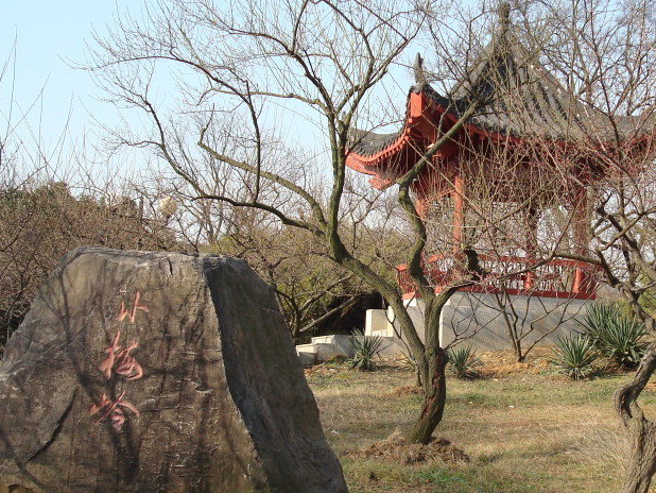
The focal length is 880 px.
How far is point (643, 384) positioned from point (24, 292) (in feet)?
37.9

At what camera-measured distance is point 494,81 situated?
8813mm

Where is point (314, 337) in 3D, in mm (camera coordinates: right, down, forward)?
(-297, 2108, 20465)

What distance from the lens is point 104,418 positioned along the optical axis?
555 centimetres

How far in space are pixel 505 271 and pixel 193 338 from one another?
4168 millimetres

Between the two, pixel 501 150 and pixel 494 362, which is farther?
pixel 494 362

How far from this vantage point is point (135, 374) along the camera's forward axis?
5.61m

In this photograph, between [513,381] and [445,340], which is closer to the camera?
[513,381]

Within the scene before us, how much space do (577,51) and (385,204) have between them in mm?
8521

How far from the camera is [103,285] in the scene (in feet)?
19.2

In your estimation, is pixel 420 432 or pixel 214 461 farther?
pixel 420 432

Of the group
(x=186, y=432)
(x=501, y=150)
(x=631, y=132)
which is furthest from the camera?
(x=501, y=150)

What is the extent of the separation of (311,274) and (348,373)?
210cm

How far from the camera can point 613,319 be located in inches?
570

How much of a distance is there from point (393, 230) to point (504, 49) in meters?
6.87

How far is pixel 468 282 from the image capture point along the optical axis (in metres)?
8.17

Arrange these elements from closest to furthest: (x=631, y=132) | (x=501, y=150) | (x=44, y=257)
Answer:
(x=631, y=132), (x=501, y=150), (x=44, y=257)

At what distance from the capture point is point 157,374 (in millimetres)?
5585

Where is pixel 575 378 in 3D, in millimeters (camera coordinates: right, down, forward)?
(3956, 2110, 13704)

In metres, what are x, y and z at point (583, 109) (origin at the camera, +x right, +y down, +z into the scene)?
(2.21, -1.19, 7.50)

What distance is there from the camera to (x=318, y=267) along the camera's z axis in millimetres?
16258

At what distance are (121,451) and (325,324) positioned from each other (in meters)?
15.8

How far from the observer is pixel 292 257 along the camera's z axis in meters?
14.9
